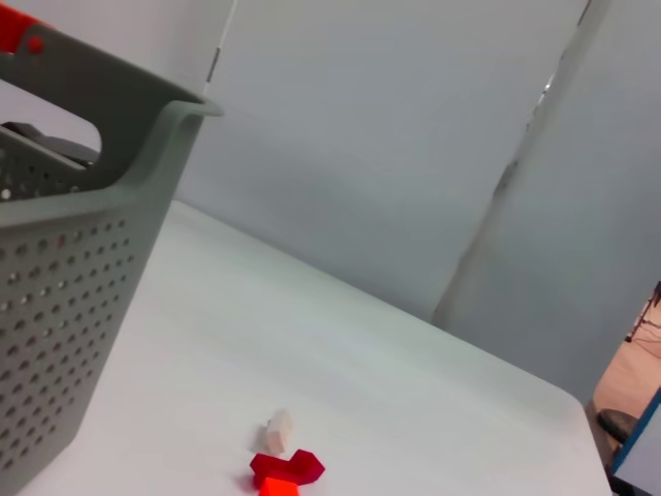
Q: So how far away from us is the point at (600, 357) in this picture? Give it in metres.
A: 0.823 metres
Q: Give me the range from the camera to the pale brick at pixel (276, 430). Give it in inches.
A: 16.1 inches
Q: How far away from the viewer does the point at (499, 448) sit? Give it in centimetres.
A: 54.2 centimetres
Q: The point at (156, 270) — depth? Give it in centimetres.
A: 60.8 centimetres
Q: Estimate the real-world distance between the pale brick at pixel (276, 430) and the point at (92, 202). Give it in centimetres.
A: 23.6 centimetres
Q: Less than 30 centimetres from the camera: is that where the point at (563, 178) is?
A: Nope
